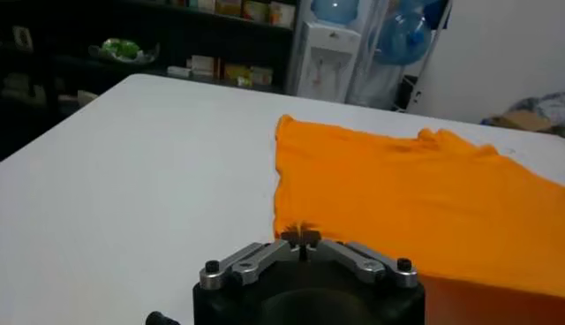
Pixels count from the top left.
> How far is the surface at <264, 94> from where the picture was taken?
0.714 m.
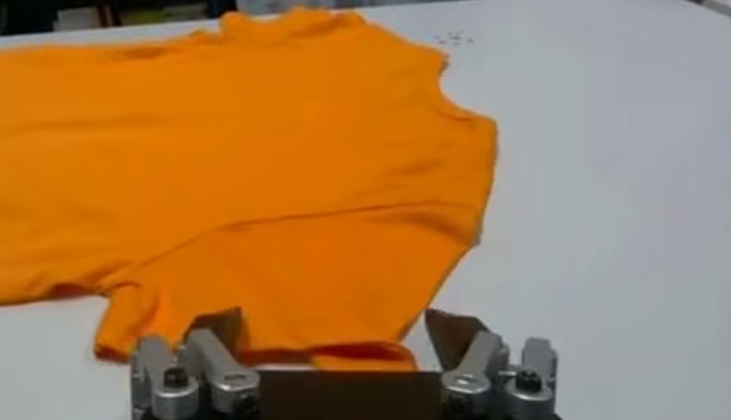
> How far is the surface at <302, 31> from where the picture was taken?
0.571 m.
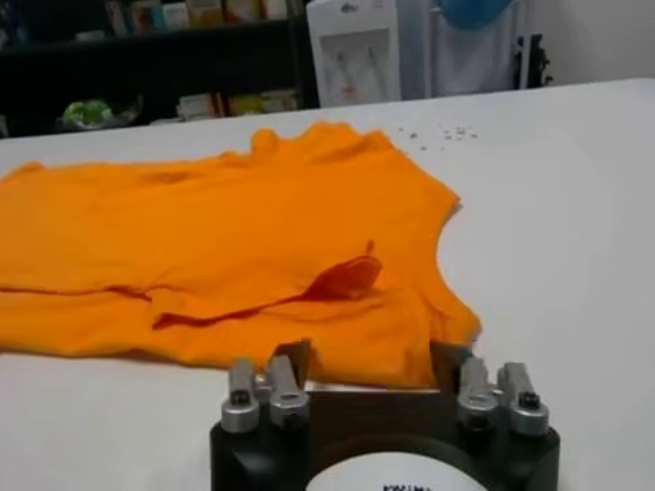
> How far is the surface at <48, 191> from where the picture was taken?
0.522 m.
